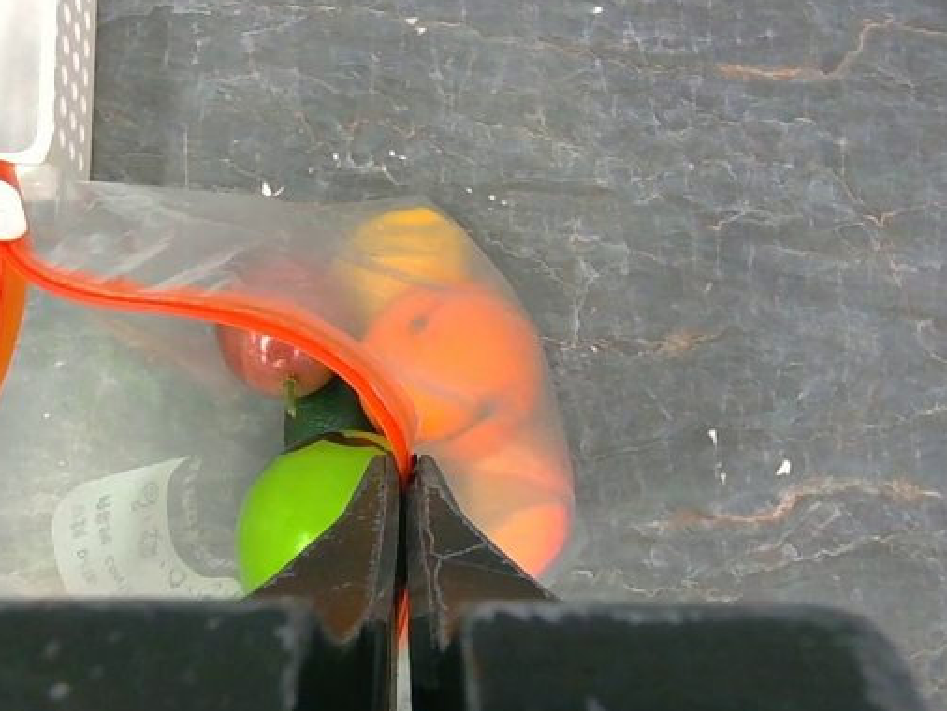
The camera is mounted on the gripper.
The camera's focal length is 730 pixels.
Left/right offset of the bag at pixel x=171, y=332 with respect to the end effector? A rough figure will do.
12cm left.
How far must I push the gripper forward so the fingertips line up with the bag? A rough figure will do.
Something like 18cm.
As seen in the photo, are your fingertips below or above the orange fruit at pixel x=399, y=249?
In the photo, the fingertips are below the orange fruit at pixel x=399, y=249.
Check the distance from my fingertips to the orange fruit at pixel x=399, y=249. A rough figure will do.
Approximately 26cm.
